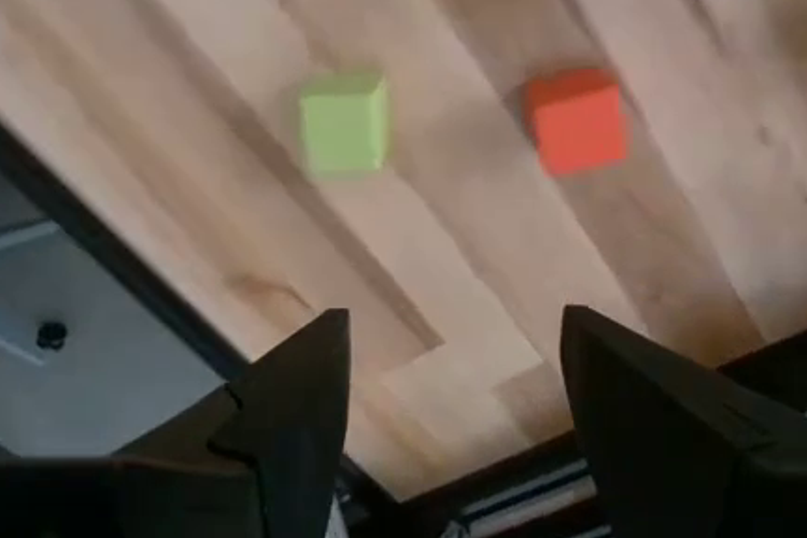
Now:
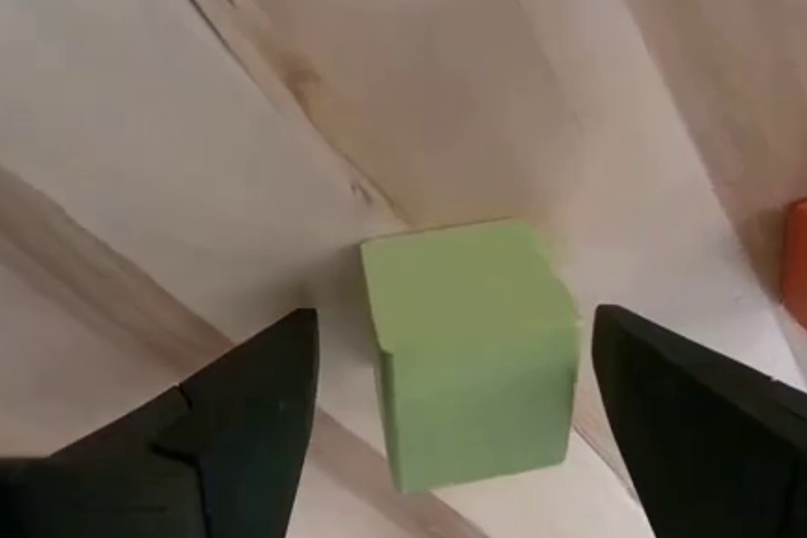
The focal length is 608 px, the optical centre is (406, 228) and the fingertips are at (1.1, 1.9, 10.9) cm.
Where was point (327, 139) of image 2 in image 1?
[298, 26]
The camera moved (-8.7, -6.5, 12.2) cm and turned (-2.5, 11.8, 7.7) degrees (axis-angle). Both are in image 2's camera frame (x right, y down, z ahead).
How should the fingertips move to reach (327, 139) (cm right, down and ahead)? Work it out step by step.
In image 1: (298, 26)
Lens distortion: small
Without the rotation = (298, 26) rotated by (2.5, -11.8, -7.7) degrees = (128, 8)
Parallax in x = 128 - 327 = -199 px
Pixels from centre = 128 - 406 = -278 px
Depth = (focal length · move right - pixels from centre · move ahead) / parallax = (608 · (-8.7) - (-278) · 12.2) / (-199) = (-5289.6 - (-3391.6)) / (-199) = -1898 / (-199) = 9.5 cm
Right of the camera = (x - centre x) · depth / focal length = (327 - 406) · 9.5 / 608 = -1.2 cm
Down from the camera = (y - centre y) · depth / focal length = (139 - 228) · 9.5 / 608 = -1.4 cm
From the fingertips = (right, down, depth) - fingertips = (-1.2, -1.4, 9.5) - (1.1, 1.9, 10.9) = (-2.3, -3.3, -1.4) cm
Between the fingers? no
